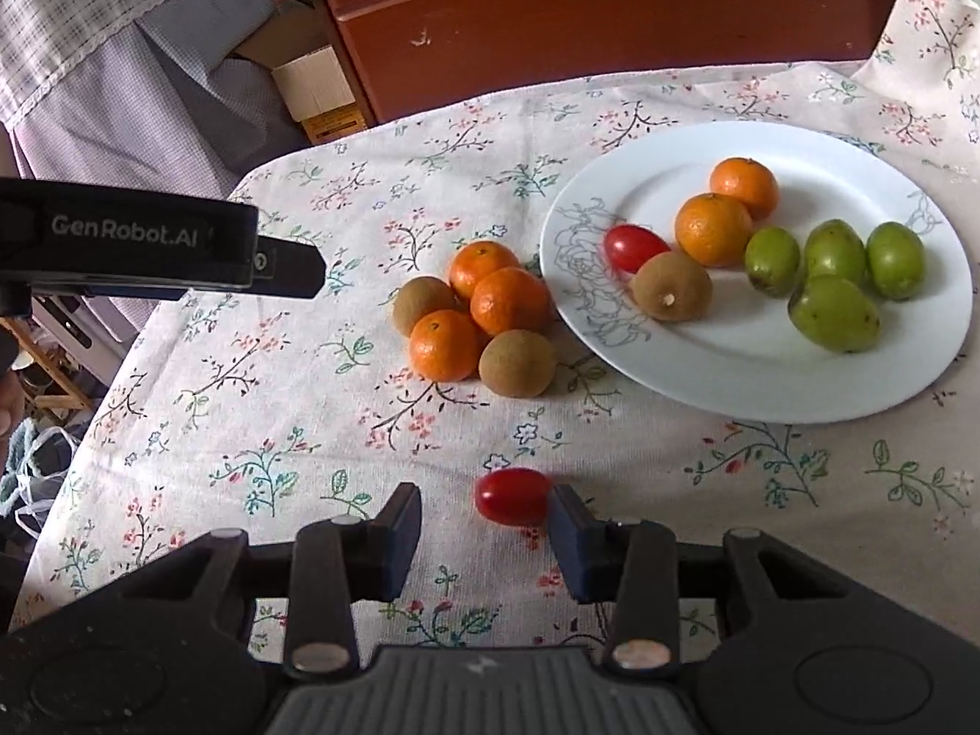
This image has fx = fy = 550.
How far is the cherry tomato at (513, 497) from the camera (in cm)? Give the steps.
Actual size: about 1.9 cm
Edge pixels: (513, 468), (513, 525)
Apparent size = 525 - 468 = 57 px
Distance = focal length * actual size / apparent size = 550 * 1.9 / 57 = 18.3 cm
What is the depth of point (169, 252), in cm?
10.4
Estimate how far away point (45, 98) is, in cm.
40.4
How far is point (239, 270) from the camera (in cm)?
11.6
